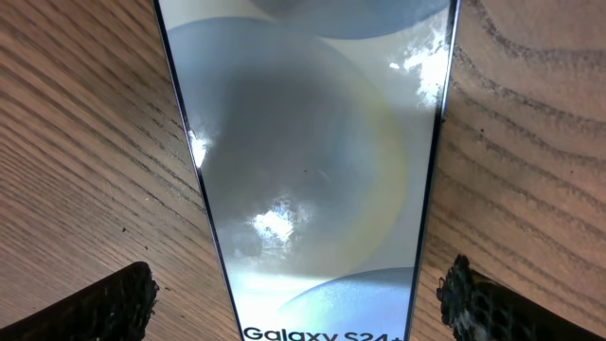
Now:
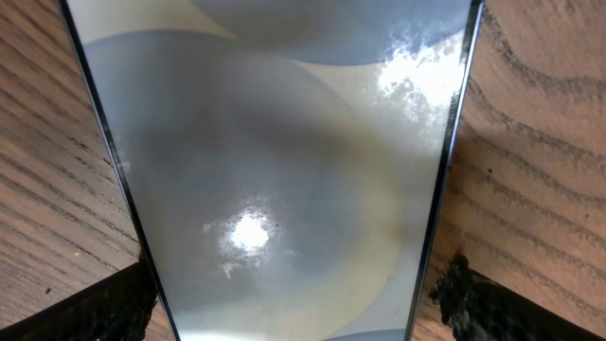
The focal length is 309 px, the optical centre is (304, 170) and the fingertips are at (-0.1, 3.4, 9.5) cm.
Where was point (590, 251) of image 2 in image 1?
[577, 206]
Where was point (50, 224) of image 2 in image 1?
[129, 174]
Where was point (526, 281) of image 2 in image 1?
[520, 233]
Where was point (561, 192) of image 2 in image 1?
[546, 150]
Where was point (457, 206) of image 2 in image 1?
[455, 162]
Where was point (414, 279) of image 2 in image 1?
[417, 223]
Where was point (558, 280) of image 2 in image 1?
[549, 233]
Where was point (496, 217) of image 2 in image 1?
[490, 172]
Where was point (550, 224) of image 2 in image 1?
[539, 180]
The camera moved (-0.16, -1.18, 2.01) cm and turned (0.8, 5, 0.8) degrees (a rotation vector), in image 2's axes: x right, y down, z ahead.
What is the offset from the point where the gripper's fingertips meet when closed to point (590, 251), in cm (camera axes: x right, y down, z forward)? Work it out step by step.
Match in image 1: (577, 206)
Lens distortion: small
Without the rotation = (577, 206) rotated by (-0.8, -5, -0.8) degrees = (533, 204)
Disparity in x = 533 - 590 = -57 px
Pixels from centre = 533 - 304 = 229 px
Depth = (focal length * move right - pixels from centre * move ahead) / disparity = (309 * (-0.16) - 229 * 2.01) / (-57) = (-49.44 - 460.29) / (-57) = -509.73 / (-57) = 8.9 cm
Right of the camera = (x - centre x) * depth / focal length = (590 - 304) * 8.9 / 309 = 8.2 cm
Down from the camera = (y - centre y) * depth / focal length = (251 - 170) * 8.9 / 309 = 2.3 cm
Offset = (right, down, depth) - fingertips = (8.2, 2.3, 8.9) - (-0.1, 3.4, 9.5) = (8.3, -1.1, -0.6) cm
Between the fingers? no
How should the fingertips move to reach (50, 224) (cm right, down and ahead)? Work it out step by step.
Match in image 1: (129, 174)
Lens distortion: small
Without the rotation = (129, 174) rotated by (-0.8, -5, -0.8) degrees = (91, 181)
Disparity in y = 181 - 224 = -43 px
Pixels from centre = 181 - 170 = 11 px
Depth = (focal length * move down - pixels from centre * move ahead) / disparity = (309 * (-1.18) - 11 * 2.01) / (-43) = (-364.62 - 22.11) / (-43) = -386.73 / (-43) = 9.0 cm
Right of the camera = (x - centre x) * depth / focal length = (50 - 304) * 9.0 / 309 = -7.4 cm
Down from the camera = (y - centre y) * depth / focal length = (224 - 170) * 9.0 / 309 = 1.6 cm
Offset = (right, down, depth) - fingertips = (-7.4, 1.6, 9.0) - (-0.1, 3.4, 9.5) = (-7.3, -1.8, -0.5) cm
Between the fingers? no
